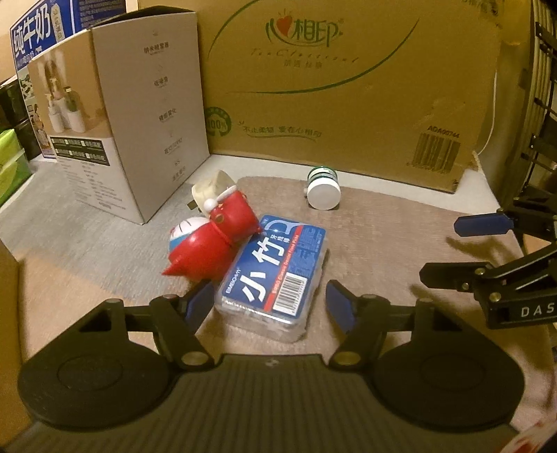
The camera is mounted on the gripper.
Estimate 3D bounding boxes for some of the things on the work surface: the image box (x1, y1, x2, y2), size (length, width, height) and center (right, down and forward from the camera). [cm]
- blue milk carton box: [215, 215, 326, 343], [7.7, 5.2, 3.1], [0.0, 3.4, 16.9] cm
- red cartoon figurine: [163, 185, 261, 281], [6.4, 3.2, 6.0], [-4.2, 1.7, 16.4] cm

